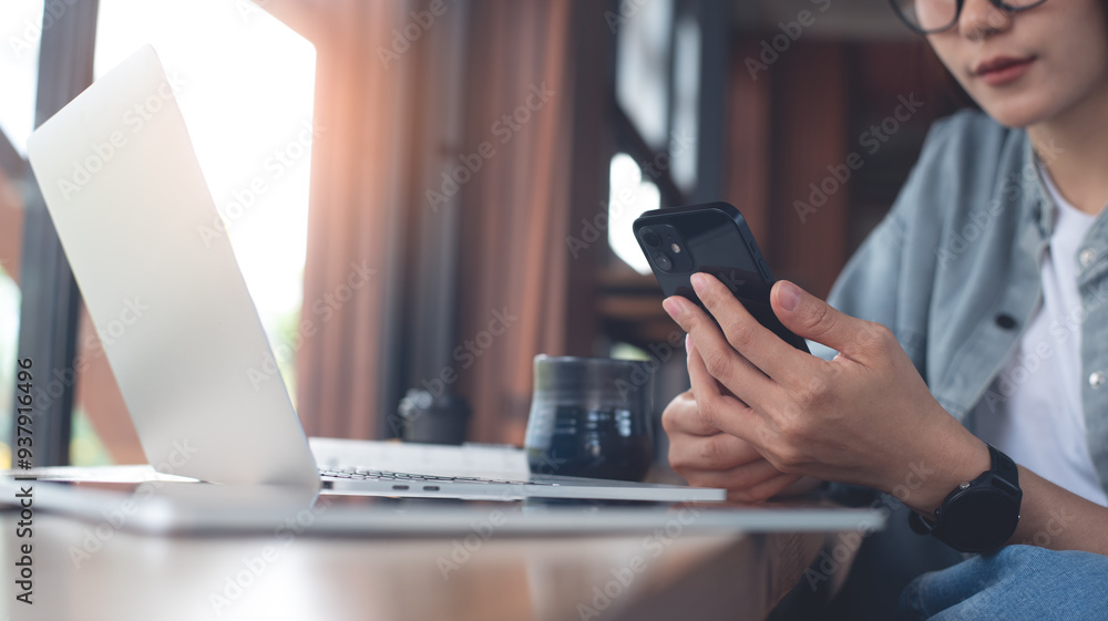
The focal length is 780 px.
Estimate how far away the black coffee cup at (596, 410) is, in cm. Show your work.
Edges: (525, 433), (653, 433)
Physical size ≈ 12.1 cm
Size in the image = 653 − 525 = 128 px
Distance from the camera = focal length × physical size / size in the image = 780 × 12.1 / 128 = 73.7 cm
